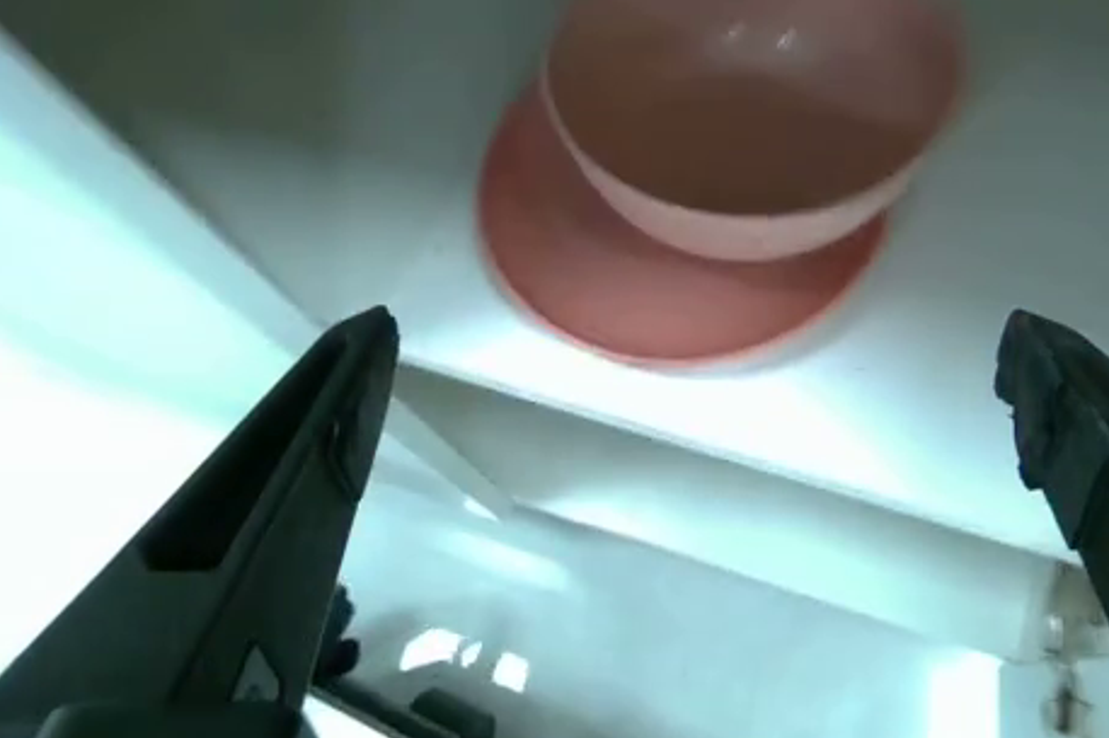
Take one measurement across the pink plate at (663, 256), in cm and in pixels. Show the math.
Actual span ≈ 14.0 cm
Opposite edges: (480, 189), (821, 314)
Apparent span = √((821 - 480)² + (314 - 189)²) = 363 px
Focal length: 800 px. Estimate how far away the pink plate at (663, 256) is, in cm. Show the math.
Depth = focal length · actual span / apparent span = 800 · 14.0 / 363 = 30.9 cm
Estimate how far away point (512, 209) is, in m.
0.31
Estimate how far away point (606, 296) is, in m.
0.29
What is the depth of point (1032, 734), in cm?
46.2
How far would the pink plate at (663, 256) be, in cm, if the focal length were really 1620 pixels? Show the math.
Depth = focal length · actual span / apparent span = 1620 · 14.0 / 363 = 62.5 cm
